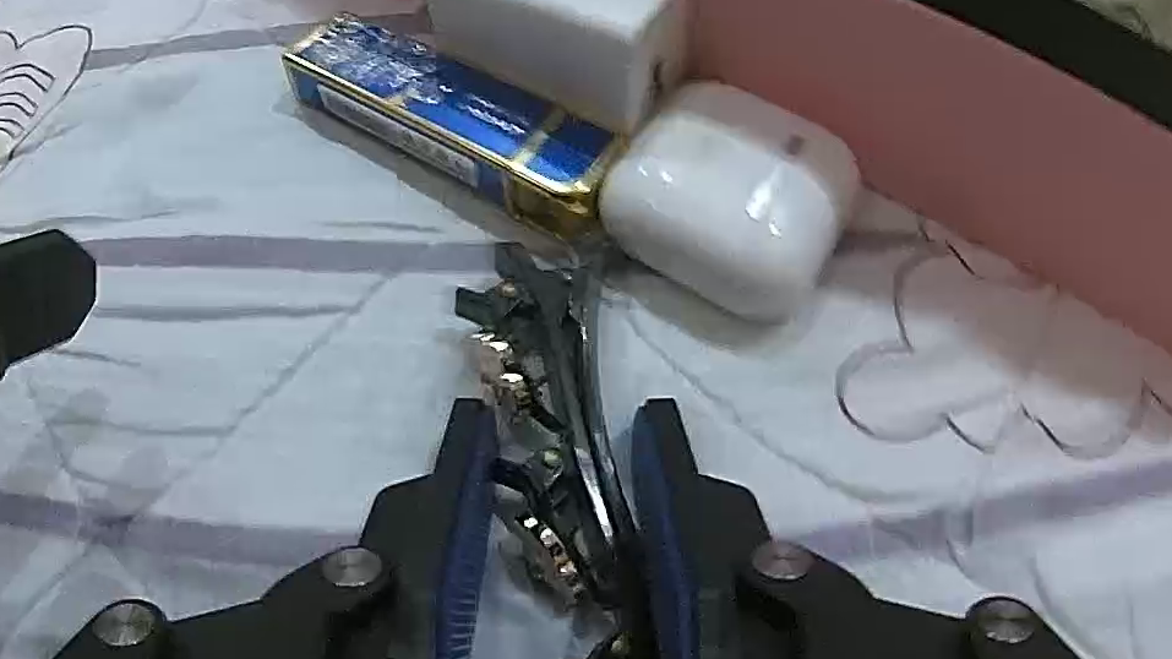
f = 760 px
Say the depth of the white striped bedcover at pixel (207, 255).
147mm
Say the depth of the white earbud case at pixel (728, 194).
131mm
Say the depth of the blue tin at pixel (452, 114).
150mm
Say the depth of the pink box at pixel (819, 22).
126mm
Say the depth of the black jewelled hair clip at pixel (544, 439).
121mm
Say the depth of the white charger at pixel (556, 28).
136mm
